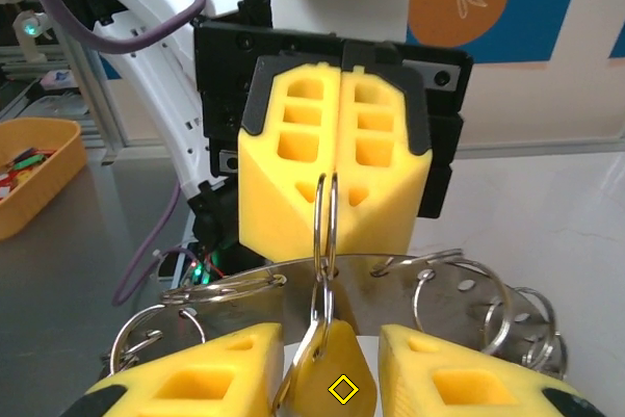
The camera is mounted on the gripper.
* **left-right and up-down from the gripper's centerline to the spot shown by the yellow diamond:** right by 0.3 cm, down by 1.2 cm
